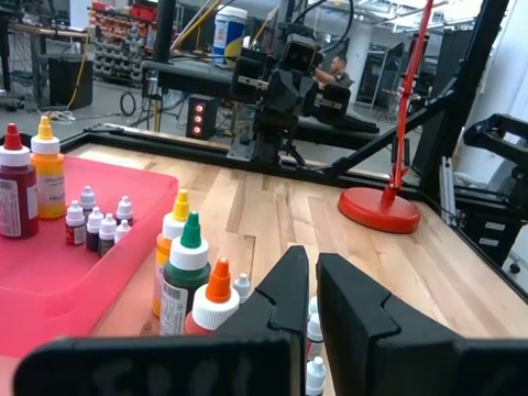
If the robot kept only the left half of the image, would the red bottle at (14, 174) still be visible?
Yes
Which edge should a side-to-side scan start from, left or right, if the orange cap at (218, 295) is meant to come ahead of the yellow bottle at (46, 157)?
Right
With a gradient filter shading the upper part of the frame, which of the orange cap at (218, 295) or the red bottle at (14, 174) receives heavier shading?
The red bottle
Coming at the red bottle at (14, 174) from the side nearest the gripper: is that from the right or left in the image?
Right
When the gripper slides sideways to push the orange cap at (218, 295), which side of the gripper trails, left or right, from the camera's view?
Right
Towing the orange cap at (218, 295) and the yellow bottle at (46, 157) away from the lens together, is the orange cap at (218, 295) the trailing one?
Yes
